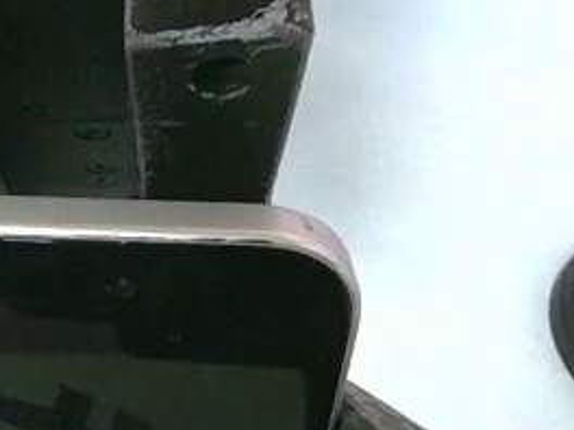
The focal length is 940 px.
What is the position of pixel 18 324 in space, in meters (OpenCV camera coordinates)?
(-0.032, 0.013, 0.107)

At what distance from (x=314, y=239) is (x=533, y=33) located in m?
0.48

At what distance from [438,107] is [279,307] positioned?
421 millimetres

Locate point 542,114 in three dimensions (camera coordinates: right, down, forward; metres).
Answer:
(0.127, -0.051, 0.526)

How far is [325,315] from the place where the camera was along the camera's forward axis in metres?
0.11

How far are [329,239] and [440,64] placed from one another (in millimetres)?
442

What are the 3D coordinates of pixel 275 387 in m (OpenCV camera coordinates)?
(-0.002, 0.021, 0.115)

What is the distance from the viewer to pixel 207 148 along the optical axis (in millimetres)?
127

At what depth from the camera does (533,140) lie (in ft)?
1.69

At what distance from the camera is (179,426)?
0.12 meters

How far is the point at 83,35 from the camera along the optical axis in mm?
127

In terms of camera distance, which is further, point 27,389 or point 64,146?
point 64,146

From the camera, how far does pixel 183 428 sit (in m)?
0.12

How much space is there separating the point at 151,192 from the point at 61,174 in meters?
0.04

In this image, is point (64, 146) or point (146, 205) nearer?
point (146, 205)

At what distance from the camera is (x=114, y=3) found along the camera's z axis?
12.2 cm

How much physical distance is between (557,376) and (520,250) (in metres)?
0.07

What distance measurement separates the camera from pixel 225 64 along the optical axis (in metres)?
0.12

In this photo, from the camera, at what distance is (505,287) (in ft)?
1.49
